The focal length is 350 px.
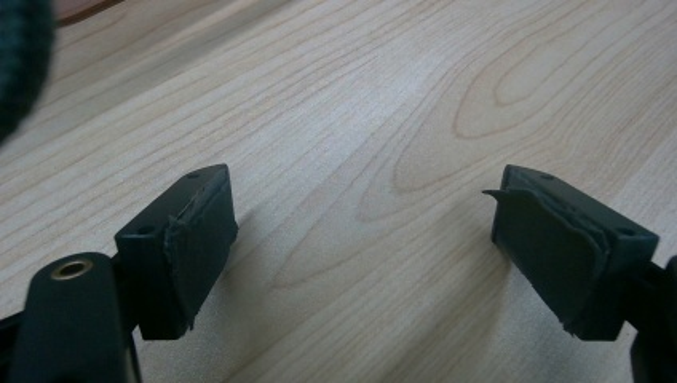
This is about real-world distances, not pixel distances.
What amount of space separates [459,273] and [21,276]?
12.5 cm

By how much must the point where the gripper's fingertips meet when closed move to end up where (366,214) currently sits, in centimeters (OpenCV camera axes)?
(-0.1, 0.5, -0.5)

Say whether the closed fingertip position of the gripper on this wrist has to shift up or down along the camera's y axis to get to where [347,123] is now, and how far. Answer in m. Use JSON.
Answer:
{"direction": "up", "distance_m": 0.026}

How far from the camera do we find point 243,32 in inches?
5.47

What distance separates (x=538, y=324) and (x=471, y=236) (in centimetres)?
2.9

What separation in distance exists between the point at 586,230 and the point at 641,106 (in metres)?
0.099

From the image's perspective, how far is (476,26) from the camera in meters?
0.142

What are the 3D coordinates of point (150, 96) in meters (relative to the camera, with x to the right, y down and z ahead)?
(-0.068, -0.034, 0.125)

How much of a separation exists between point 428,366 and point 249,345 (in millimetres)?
47

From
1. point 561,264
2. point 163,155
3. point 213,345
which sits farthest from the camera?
point 163,155

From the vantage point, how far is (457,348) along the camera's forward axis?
91 millimetres

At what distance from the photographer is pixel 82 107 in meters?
0.122

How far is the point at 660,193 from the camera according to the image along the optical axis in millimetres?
110

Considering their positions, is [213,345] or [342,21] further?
[342,21]

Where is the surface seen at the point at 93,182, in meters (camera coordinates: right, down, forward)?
(-0.079, -0.003, 0.110)

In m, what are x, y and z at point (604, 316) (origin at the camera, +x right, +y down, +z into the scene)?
(0.048, 0.023, 0.063)

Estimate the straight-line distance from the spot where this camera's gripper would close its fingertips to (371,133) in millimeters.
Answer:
23

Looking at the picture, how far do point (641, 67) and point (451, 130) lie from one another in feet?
0.274

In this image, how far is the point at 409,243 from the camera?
103 mm

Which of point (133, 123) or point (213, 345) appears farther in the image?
point (133, 123)

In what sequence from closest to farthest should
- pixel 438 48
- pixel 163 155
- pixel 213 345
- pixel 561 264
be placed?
1. pixel 561 264
2. pixel 213 345
3. pixel 163 155
4. pixel 438 48

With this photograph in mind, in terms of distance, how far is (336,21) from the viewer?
142 millimetres

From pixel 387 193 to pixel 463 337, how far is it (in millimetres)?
46

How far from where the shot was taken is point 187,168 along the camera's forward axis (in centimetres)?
11.3

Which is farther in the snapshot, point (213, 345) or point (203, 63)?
point (203, 63)

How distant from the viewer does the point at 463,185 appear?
0.111 meters

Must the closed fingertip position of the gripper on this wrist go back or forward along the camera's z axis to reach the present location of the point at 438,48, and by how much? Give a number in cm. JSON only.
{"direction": "forward", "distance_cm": 2.5}
